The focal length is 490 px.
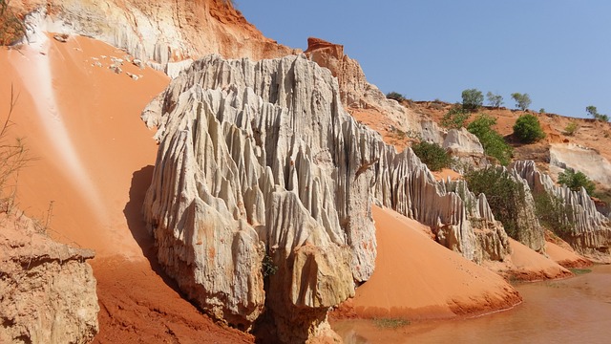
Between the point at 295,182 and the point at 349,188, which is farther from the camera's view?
the point at 349,188

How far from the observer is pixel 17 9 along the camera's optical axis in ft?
55.2

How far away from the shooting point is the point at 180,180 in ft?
30.3

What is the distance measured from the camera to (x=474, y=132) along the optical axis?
2032 inches

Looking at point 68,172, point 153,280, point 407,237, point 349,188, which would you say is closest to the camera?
point 153,280

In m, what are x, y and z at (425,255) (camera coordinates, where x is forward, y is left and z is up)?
(14.74, -3.63, -2.53)

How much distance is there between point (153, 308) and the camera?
26.4 feet

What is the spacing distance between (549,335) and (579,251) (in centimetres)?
2280

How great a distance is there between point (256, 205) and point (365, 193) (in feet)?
14.0

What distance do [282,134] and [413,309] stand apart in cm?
561

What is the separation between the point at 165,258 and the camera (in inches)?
356

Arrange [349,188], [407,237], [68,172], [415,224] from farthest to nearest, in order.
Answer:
[415,224], [407,237], [349,188], [68,172]

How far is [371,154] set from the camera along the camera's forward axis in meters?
13.0

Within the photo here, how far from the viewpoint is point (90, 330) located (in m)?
5.86

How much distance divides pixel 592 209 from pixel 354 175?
26.3 meters

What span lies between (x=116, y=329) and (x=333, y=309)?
5.76 meters

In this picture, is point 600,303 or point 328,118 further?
point 600,303

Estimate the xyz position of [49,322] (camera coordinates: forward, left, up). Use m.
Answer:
(5.19, 2.73, -1.60)

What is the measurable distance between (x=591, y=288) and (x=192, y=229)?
1713cm

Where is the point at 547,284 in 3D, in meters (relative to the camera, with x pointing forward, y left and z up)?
(19.39, -9.64, -4.47)

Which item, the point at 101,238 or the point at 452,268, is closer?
the point at 101,238

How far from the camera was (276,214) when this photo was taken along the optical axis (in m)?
9.55

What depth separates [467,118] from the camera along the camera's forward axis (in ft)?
217
